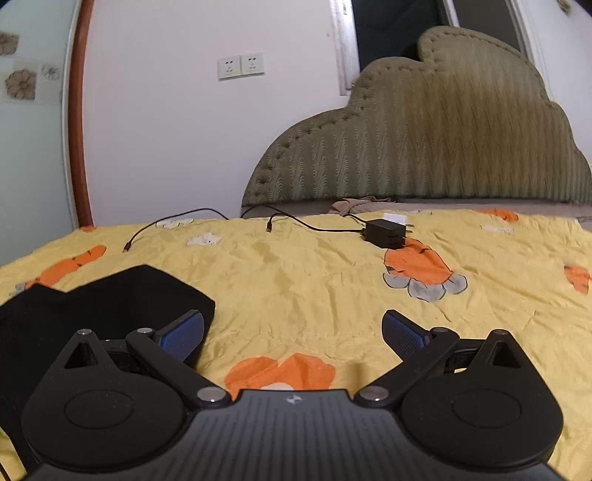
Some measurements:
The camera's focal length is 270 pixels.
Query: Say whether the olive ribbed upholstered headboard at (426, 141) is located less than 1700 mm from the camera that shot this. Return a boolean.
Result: true
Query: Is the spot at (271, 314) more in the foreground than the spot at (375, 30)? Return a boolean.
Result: true
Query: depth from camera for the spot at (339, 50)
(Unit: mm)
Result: 871 mm
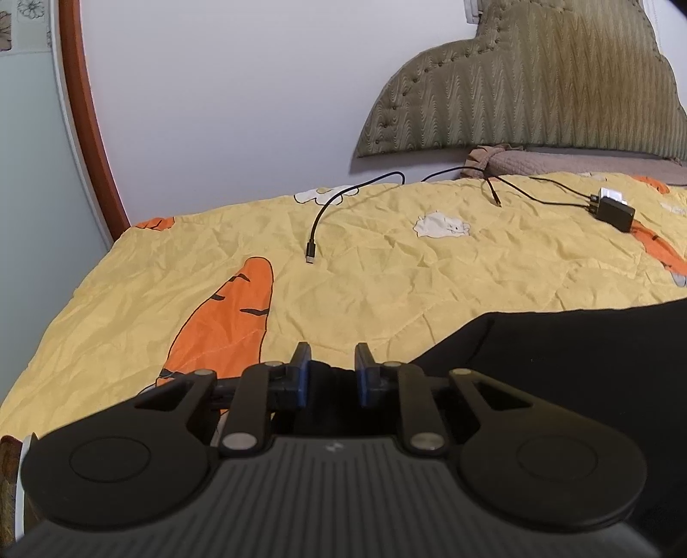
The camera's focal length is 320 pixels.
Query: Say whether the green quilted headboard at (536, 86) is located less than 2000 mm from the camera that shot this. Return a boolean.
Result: true
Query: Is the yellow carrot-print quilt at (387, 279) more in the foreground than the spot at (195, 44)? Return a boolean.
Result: true
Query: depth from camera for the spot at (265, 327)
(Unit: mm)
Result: 276 mm
